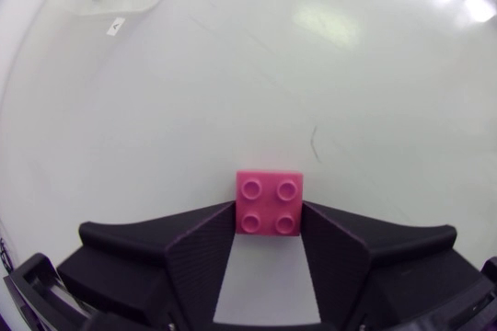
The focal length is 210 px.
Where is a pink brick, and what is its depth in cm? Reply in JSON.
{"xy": [269, 200], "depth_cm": 9.5}
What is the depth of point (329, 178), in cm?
11.4
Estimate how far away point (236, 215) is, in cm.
9.5
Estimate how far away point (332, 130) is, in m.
0.115
